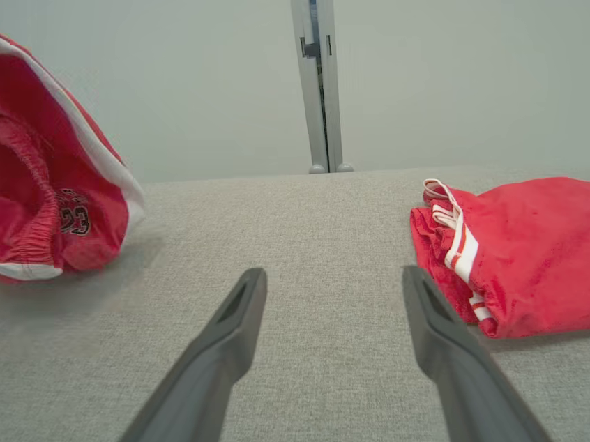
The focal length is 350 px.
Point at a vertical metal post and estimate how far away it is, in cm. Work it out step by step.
Location: (319, 84)
Edges: (301, 88), (337, 83)
Apparent span = sqrt((337 - 301)^2 + (88 - 83)^2) = 36 px
True span ≈ 7.8 cm
Depth = focal length * true span / apparent span = 350 * 7.8 / 36 = 75.8 cm
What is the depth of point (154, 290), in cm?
28.7
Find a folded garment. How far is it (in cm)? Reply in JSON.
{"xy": [572, 251], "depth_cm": 23.8}
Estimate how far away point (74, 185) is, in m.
0.271
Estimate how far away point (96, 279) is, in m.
0.307
